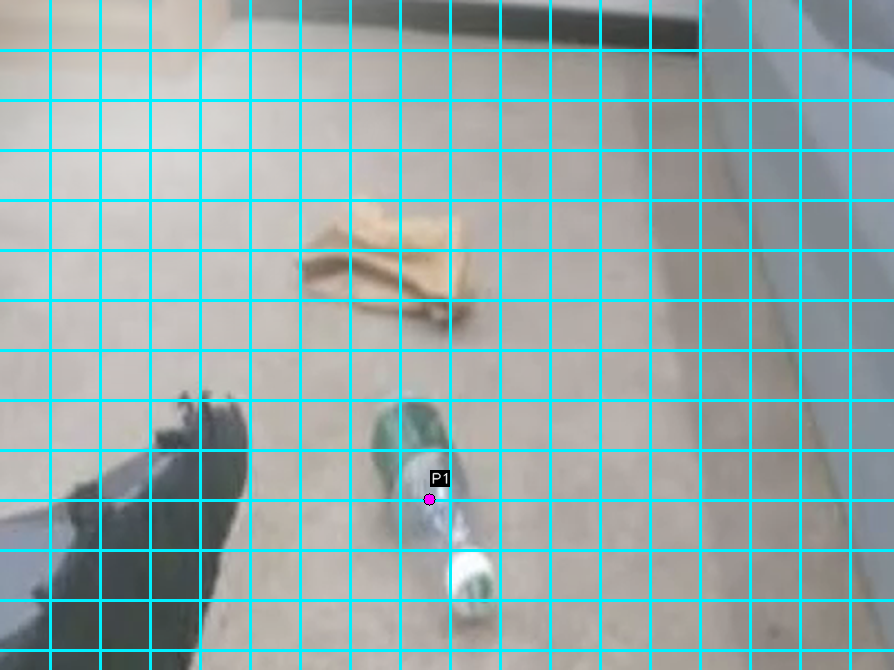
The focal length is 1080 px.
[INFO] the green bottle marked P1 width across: 0.059 meters
